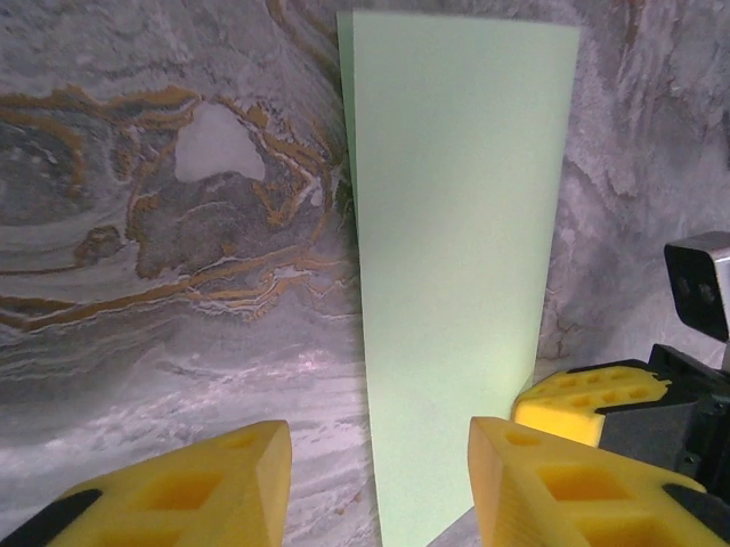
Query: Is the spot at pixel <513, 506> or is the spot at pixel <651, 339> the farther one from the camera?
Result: The spot at pixel <651, 339>
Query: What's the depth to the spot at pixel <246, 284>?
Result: 0.12 meters
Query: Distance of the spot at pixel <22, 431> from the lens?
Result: 0.09 meters
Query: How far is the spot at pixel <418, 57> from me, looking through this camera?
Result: 0.13 meters
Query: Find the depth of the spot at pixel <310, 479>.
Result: 0.15 meters
